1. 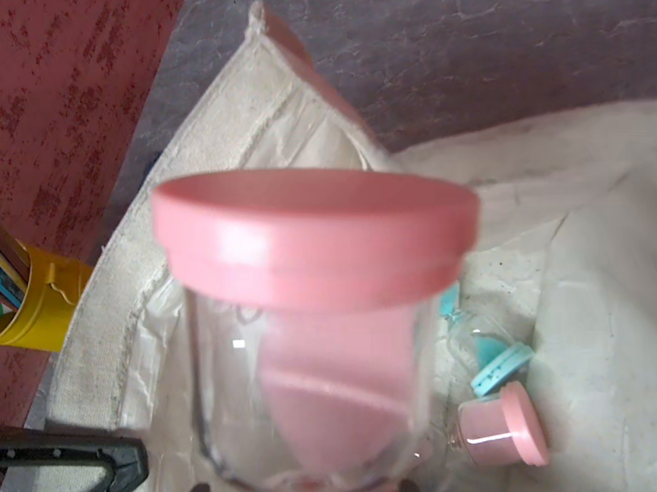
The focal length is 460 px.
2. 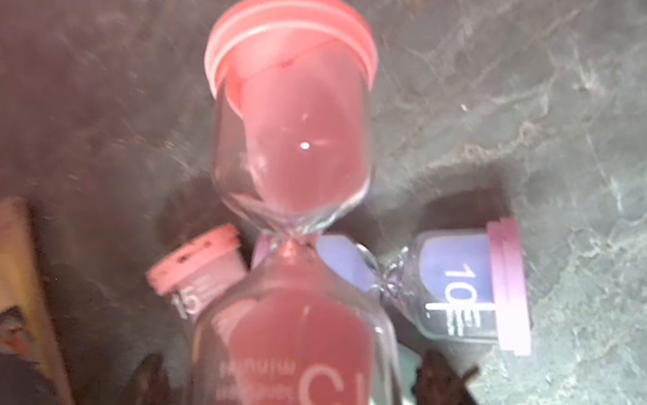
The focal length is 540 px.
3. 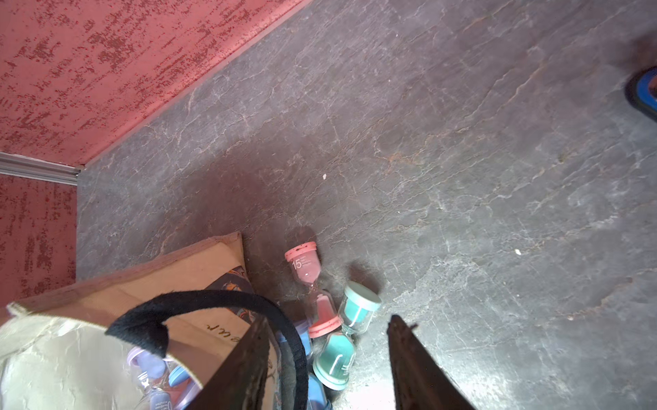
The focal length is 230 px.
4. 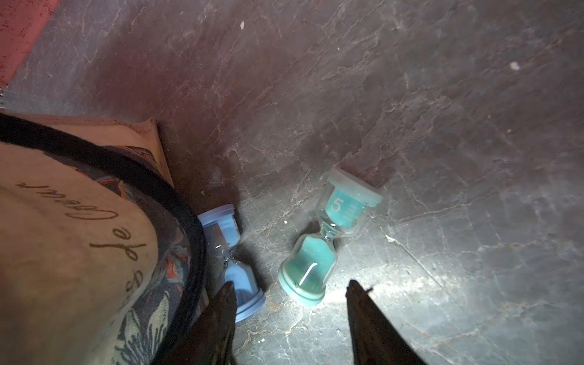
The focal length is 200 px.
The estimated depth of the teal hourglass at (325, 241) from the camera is 6.9 inches.
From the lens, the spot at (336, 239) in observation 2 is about 8.9 inches away.
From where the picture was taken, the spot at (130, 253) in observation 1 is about 7.0 inches away.
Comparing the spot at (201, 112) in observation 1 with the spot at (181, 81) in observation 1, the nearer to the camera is the spot at (201, 112) in observation 1.
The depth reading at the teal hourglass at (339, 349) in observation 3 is 10.6 inches.
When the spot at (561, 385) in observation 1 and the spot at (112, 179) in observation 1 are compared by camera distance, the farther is the spot at (112, 179) in observation 1.
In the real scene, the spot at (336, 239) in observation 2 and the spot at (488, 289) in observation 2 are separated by 2.4 inches, point to point.
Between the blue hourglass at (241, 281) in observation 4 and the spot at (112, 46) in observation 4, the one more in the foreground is the blue hourglass at (241, 281) in observation 4.
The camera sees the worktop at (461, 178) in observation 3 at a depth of 10.4 inches.
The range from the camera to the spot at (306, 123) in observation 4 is 7.7 inches.
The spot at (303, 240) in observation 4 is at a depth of 7.1 inches.
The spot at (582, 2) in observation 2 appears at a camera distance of 8.5 inches.
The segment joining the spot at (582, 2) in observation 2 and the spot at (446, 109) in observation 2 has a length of 2.6 inches.
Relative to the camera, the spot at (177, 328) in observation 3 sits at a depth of 6.3 inches.
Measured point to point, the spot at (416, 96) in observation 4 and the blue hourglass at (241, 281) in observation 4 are 8.6 inches apart.
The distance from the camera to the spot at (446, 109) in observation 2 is 9.2 inches.
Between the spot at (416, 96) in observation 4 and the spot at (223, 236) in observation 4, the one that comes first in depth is the spot at (416, 96) in observation 4.
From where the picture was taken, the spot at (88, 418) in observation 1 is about 7.2 inches away.
